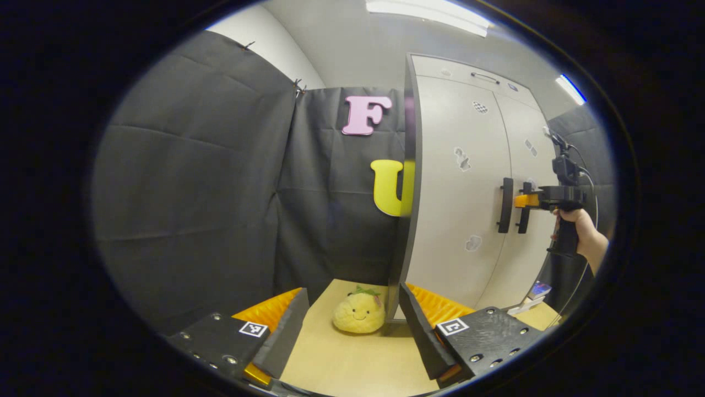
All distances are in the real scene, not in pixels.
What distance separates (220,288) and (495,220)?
796 mm

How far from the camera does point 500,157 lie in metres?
0.275

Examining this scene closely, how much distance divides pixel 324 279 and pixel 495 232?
661 millimetres

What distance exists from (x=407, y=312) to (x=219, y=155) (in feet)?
1.889

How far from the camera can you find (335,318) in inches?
15.88

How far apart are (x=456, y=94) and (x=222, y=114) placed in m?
0.647

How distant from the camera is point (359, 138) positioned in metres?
0.672

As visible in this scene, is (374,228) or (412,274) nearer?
(412,274)

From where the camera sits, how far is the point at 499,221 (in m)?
0.281

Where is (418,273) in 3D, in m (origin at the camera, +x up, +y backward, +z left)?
(-0.178, -0.331, -0.144)

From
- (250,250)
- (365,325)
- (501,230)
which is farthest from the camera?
(250,250)

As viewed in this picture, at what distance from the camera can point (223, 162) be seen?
0.411 metres

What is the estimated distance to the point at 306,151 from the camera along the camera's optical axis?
654 mm

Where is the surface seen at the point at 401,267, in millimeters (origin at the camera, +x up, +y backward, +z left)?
(-164, -347, -107)

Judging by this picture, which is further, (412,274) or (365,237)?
(365,237)

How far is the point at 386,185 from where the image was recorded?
64.8 cm

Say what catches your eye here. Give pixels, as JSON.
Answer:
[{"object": "wooden floor", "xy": [341, 369]}]

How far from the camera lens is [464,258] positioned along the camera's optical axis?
30.6cm
